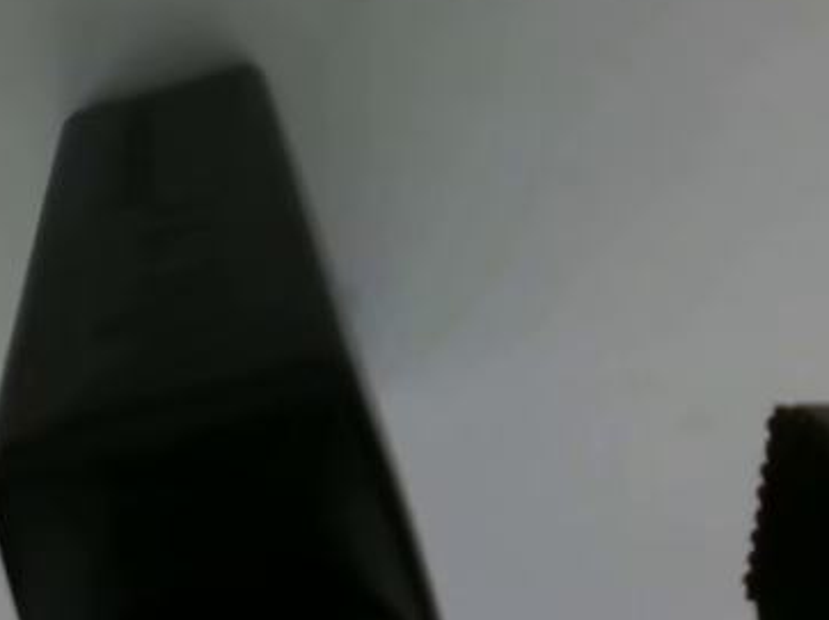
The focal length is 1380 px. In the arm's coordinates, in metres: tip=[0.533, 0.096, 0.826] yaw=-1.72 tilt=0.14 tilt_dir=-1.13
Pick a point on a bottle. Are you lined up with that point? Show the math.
Bottle: pixel (186, 367)
Spot straight below the gripper: (314, 456)
Gap right in the image ≈ -0.011 m
Gap up in the image ≈ 0.005 m
Image right, in the arm's axes = (cos(yaw), sin(yaw)) = (cos(-1.72), sin(-1.72)) = (-0.149, -0.989)
Image up, in the arm's axes = (-sin(yaw), cos(yaw)) = (0.989, -0.149)
Move = gap right × image right + gap up × image up = -0.011 × (-0.149, -0.989) + 0.005 × (0.989, -0.149) = (0.007, 0.010) m
Goal = tip + move = (0.533, 0.096) + (0.007, 0.010) = (0.540, 0.106) m
Length of the move = √(0.007² + 0.010²) = 0.012 m
Lined up (within 0.02 m)? 0.012 < 0.02, so yes
